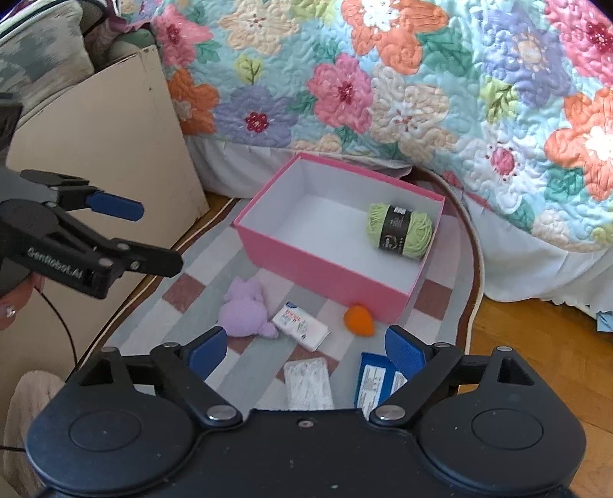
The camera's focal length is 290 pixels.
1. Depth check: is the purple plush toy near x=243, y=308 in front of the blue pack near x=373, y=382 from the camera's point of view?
No.
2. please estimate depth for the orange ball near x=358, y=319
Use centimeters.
Approximately 40.4 cm.
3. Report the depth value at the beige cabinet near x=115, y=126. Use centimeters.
Approximately 32.9 cm.
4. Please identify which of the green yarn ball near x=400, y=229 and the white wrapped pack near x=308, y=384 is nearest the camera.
The white wrapped pack.
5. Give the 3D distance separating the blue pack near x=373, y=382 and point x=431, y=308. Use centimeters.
Approximately 16.5 cm.
